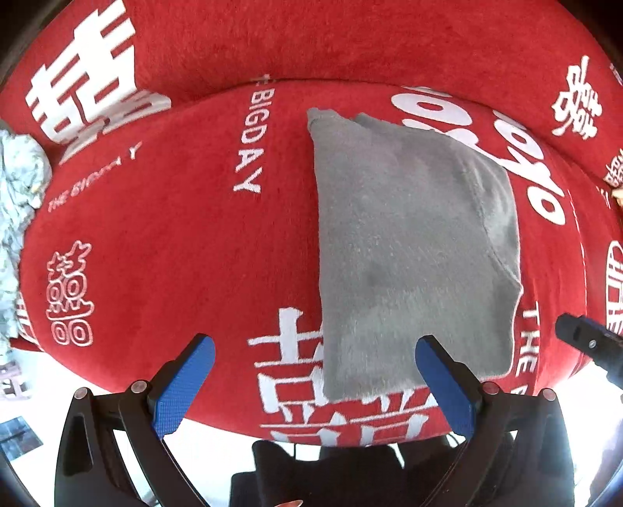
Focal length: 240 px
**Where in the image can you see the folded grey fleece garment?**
x=413, y=250

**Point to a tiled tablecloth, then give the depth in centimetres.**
I can't find the tiled tablecloth in this picture.

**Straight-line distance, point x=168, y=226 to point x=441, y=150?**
roughly 34.2 centimetres

